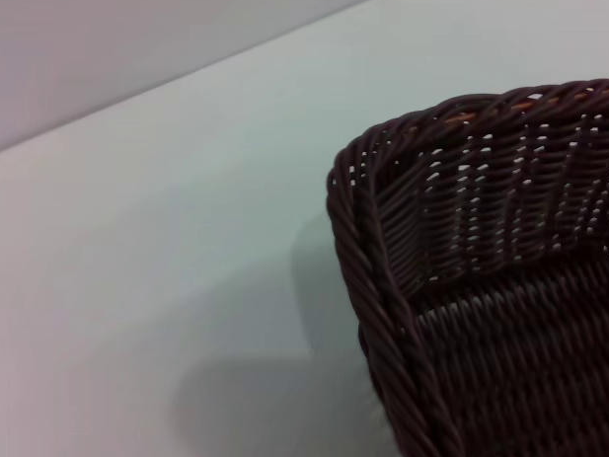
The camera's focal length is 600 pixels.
Q: Along the viewing direction, how far away is the basket at (463, 288)?
1) 359 millimeters
2) 736 millimeters
3) 175 millimeters
A: 1
Q: Which one is more distant from the lens: pixel (87, 358) or pixel (338, 53)?
1) pixel (87, 358)
2) pixel (338, 53)
A: 2
Q: How far from the camera would you say pixel (211, 12) is?
1) 623 millimeters
2) 299 millimeters
3) 431 millimeters
A: 3
Q: Let me know how far beyond pixel (205, 360) pixel (347, 60) sits along the viewing direction.
1) 62 millimeters
2) 109 millimeters
A: 2
Q: Looking at this photo, what's the depth of pixel (430, 65)?
1) 267 millimeters
2) 455 millimeters
3) 776 millimeters
A: 2
Q: Please estimate how far the basket at (463, 288) lies from pixel (430, 65).
1) 95 millimeters
2) 185 millimeters
A: 2
Q: Tell me the distance from the viewpoint to pixel (164, 312).
1) 179 millimeters
2) 799 millimeters
3) 378 millimeters
A: 3
